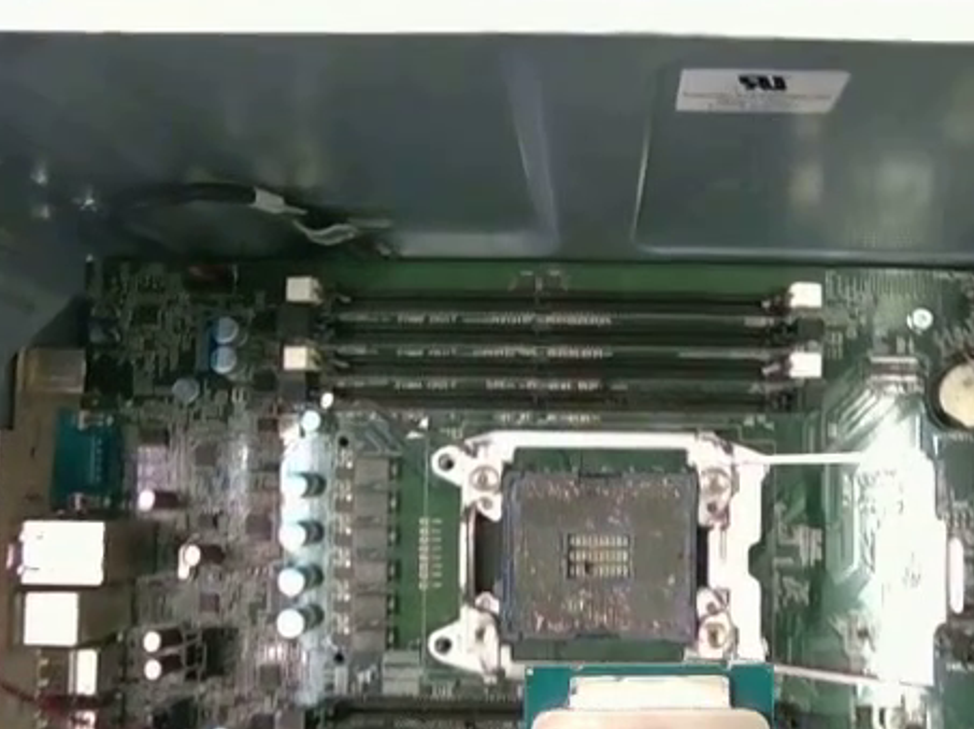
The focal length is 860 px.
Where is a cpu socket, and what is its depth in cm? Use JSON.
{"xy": [618, 551], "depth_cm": 26.0}
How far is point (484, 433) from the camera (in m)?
0.263
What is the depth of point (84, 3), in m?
0.116
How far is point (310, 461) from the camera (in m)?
0.263
